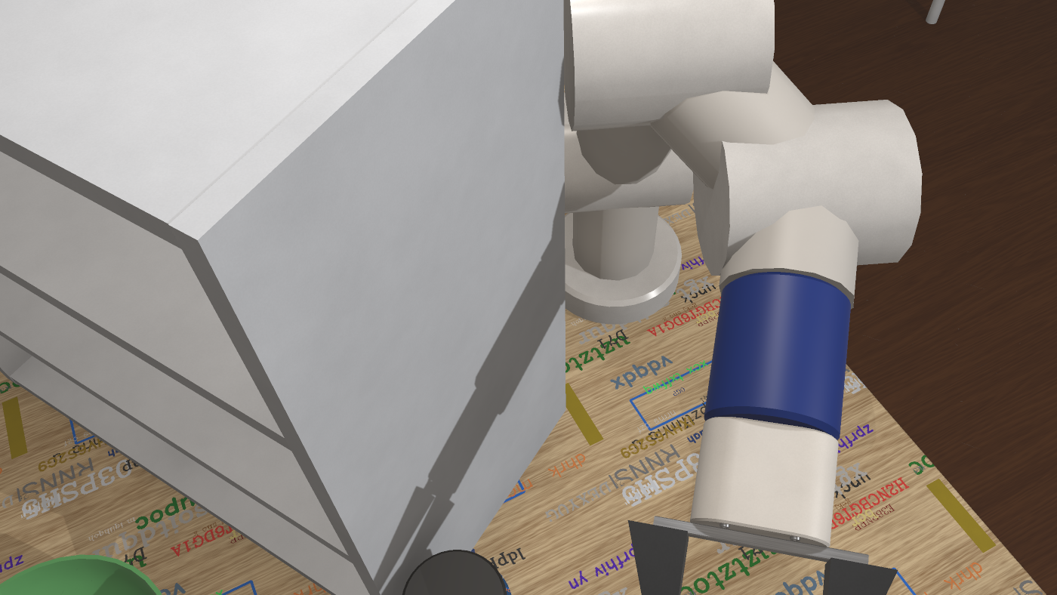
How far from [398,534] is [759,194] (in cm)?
29.3

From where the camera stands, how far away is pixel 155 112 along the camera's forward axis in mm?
322

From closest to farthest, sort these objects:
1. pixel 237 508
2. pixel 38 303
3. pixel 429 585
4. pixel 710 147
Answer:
pixel 710 147, pixel 429 585, pixel 38 303, pixel 237 508

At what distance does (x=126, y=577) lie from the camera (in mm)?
643

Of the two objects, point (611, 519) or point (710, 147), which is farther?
point (611, 519)

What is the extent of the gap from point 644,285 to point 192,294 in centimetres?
43.7

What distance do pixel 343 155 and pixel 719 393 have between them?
0.786ft

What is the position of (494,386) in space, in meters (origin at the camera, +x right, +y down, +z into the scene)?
(-0.022, 0.059, 0.585)

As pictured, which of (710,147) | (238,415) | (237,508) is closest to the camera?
(238,415)

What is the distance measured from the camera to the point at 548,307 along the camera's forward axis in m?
0.612

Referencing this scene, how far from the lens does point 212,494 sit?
71.6cm

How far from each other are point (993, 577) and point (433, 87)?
1.877 feet

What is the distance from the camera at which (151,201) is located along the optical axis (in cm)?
29.6

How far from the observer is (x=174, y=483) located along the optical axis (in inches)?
28.46

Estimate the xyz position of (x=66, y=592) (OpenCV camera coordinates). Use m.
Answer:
(-0.339, 0.216, 0.653)

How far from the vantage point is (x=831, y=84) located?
2235mm

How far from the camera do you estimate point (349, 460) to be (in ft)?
1.457

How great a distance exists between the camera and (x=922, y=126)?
84.05 inches

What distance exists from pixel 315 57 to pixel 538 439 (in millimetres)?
452

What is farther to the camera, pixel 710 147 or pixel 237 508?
pixel 237 508

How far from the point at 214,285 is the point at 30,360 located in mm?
602

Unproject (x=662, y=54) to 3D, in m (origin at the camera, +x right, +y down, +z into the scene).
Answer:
(0.070, -0.126, 0.463)
